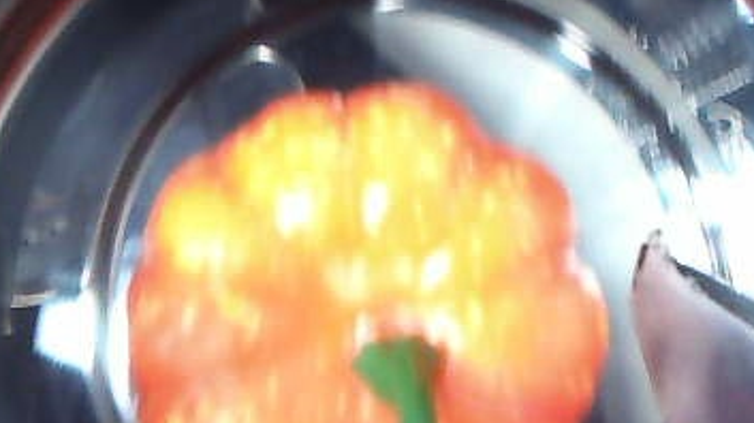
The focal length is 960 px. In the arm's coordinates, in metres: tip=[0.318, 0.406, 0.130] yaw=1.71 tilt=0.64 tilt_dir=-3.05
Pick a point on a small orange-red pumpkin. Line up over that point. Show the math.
Small orange-red pumpkin: pixel (368, 325)
Going straight down, the gripper lands at: (299, 271)
Offset right in the image ≈ 0.010 m
Offset up in the image ≈ -0.007 m
Image right, in the arm's axes = (cos(yaw), sin(yaw)) = (cos(1.71), sin(1.71)) = (-0.139, 0.990)
Image up, in the arm's axes = (-sin(yaw), cos(yaw)) = (-0.990, -0.139)
Move = offset right × image right + offset up × image up = 0.010 × (-0.139, 0.990) + (-0.007) × (-0.990, -0.139) = (0.006, 0.011) m
Target = tip + move = (0.318, 0.406) + (0.006, 0.011) = (0.324, 0.417) m
Length of the move = √(0.006² + 0.011²) = 0.013 m
Lined up before moving (within 0.02 m)? 0.013 < 0.02, so yes
